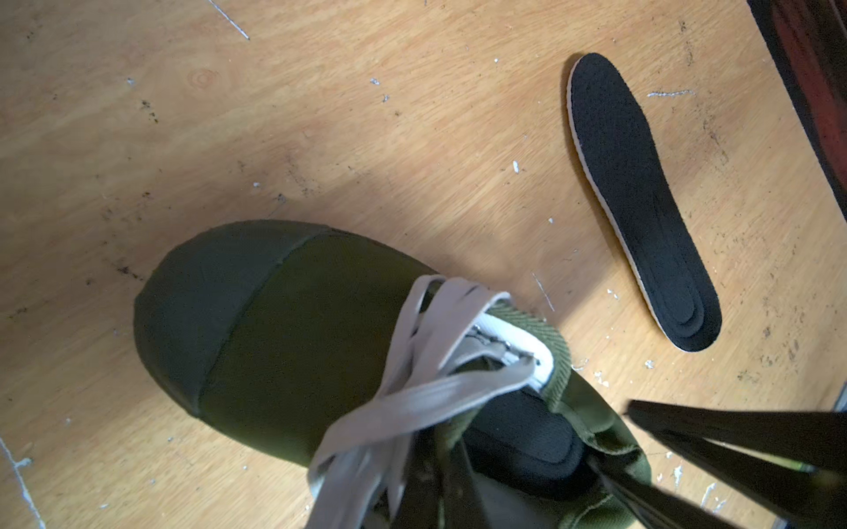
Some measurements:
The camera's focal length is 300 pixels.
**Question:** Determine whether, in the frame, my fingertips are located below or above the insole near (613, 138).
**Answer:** The fingertips appear below the insole near (613, 138) in the frame.

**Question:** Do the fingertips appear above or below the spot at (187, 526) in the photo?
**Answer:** The fingertips appear above the spot at (187, 526) in the photo.

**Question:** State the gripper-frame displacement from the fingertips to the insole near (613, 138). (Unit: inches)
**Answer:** 5.7 inches right, 2.6 inches up and 7.6 inches forward to get there.

